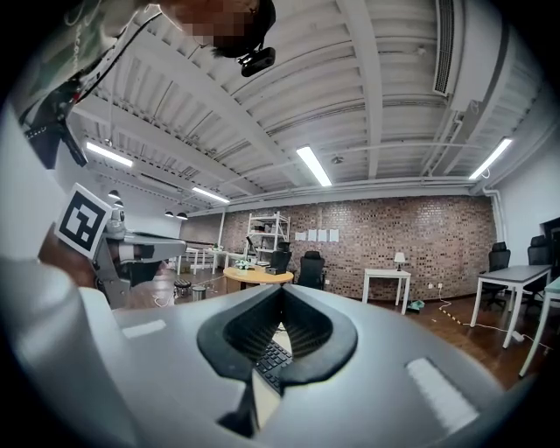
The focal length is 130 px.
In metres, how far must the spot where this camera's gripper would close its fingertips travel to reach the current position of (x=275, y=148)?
2.48

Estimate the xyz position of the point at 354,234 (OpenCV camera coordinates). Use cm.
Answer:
(161.3, 35.6, 276.9)

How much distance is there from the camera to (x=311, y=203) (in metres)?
3.47

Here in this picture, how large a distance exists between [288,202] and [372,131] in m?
2.73

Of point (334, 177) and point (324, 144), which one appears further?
point (334, 177)

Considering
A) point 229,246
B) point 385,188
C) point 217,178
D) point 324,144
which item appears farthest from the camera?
point 229,246

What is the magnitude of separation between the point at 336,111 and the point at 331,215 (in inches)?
88.61

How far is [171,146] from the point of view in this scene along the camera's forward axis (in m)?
1.88

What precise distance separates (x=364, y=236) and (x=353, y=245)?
0.32 meters

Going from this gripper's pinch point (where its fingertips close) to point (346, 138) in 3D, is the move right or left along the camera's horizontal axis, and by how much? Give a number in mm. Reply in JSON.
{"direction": "right", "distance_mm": 1058}

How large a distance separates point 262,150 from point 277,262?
6.468ft

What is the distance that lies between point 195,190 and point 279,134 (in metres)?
2.66

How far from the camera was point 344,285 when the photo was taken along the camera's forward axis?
8.588ft

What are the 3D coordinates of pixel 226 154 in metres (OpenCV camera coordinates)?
(-1.264, -1.406, 2.588)

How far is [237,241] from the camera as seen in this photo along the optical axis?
4.50 m

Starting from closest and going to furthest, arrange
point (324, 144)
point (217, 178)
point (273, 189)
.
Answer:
1. point (324, 144)
2. point (217, 178)
3. point (273, 189)

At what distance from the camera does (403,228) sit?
2238 millimetres

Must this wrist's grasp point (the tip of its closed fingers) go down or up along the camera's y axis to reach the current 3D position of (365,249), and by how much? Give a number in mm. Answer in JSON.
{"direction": "down", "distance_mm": 637}

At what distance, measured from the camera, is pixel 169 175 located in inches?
125.09

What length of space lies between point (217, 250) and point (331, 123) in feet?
14.84

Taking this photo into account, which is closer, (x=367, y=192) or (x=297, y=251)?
(x=367, y=192)

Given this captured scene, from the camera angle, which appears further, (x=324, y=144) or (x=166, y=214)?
(x=166, y=214)

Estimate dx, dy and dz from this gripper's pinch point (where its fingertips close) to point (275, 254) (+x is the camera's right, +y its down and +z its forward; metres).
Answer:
(-0.146, 0.583, 2.179)

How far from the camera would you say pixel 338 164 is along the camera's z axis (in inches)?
102.30

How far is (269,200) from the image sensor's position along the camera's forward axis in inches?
164.21

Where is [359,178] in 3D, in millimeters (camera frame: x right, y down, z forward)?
(1915, -1005, 3008)

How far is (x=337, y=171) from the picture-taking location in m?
2.87
